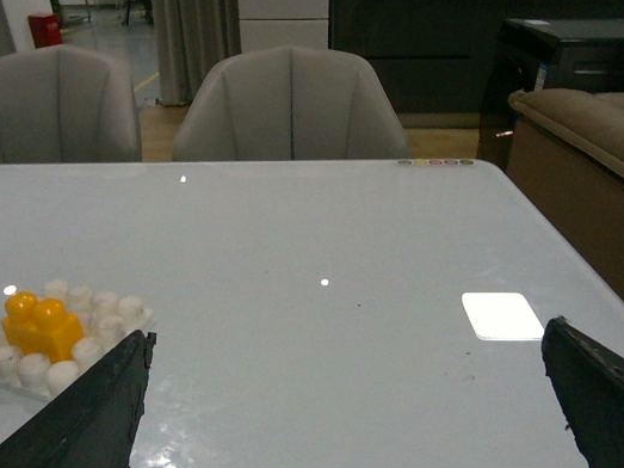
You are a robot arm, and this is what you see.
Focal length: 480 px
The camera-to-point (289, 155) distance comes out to 39.2 inches.
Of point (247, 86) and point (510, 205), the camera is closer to point (510, 205).
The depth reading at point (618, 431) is 3.2 inches.
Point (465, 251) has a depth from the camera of 25.0 inches.
